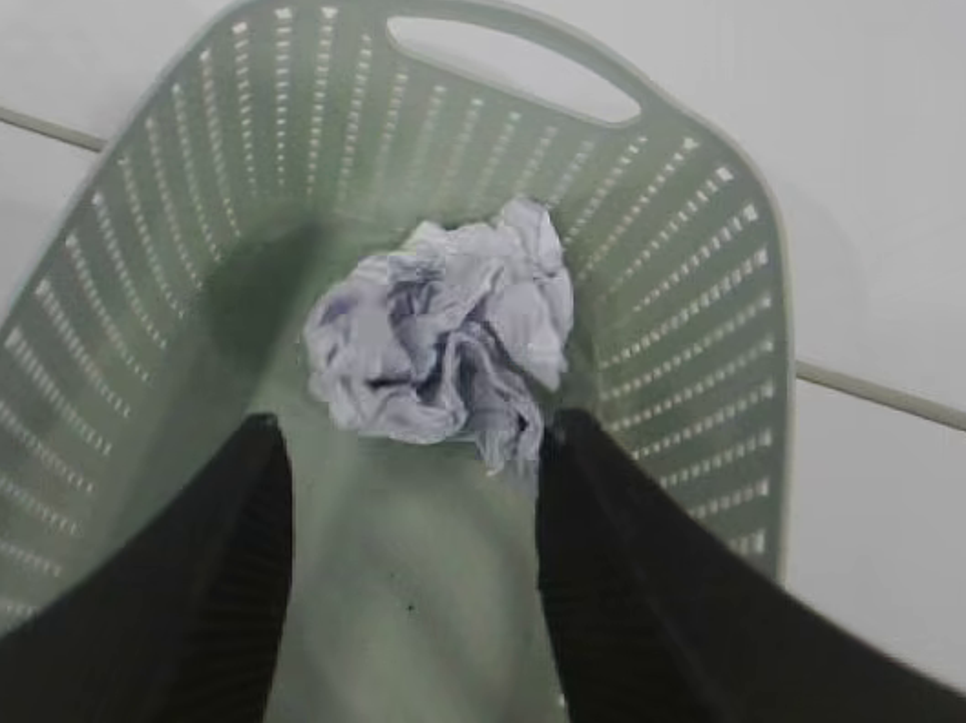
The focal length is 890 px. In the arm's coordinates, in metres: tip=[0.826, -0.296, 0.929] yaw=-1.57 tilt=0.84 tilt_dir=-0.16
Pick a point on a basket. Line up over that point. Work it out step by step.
Basket: pixel (196, 178)
Going straight down, the gripper lands at: (317, 537)
Offset right in the picture ≈ -0.038 m
Offset up in the picture ≈ 0.087 m
Picture right, in the arm's axes = (cos(yaw), sin(yaw)) = (cos(-1.57), sin(-1.57)) = (0.001, -1.000)
Picture up, in the arm's axes = (-sin(yaw), cos(yaw)) = (1.000, 0.001)
Move = offset right · picture right + offset up · picture up = -0.038 · (0.001, -1.000) + 0.087 · (1.000, 0.001) = (0.087, 0.038) m
Goal = tip + move = (0.826, -0.296) + (0.087, 0.038) = (0.913, -0.258) m
Distance to move = √(0.087² + 0.038²) = 0.095 m
Lined up already (within 0.02 m)? 0.095 ≥ 0.02, so no
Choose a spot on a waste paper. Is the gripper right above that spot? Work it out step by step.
Waste paper: pixel (442, 331)
Going straight down, the gripper lands at: (317, 537)
Offset right in the picture ≈ 0.028 m
Offset up in the picture ≈ 0.049 m
Picture right, in the arm's axes = (cos(yaw), sin(yaw)) = (cos(-1.57), sin(-1.57)) = (0.001, -1.000)
Picture up, in the arm's axes = (-sin(yaw), cos(yaw)) = (1.000, 0.001)
Move = offset right · picture right + offset up · picture up = 0.028 · (0.001, -1.000) + 0.049 · (1.000, 0.001) = (0.049, -0.028) m
Goal = tip + move = (0.826, -0.296) + (0.049, -0.028) = (0.875, -0.324) m
Distance to move = √(0.049² + (-0.028)²) = 0.056 m
Lined up (within 0.02 m)? 0.056 ≥ 0.02, so no
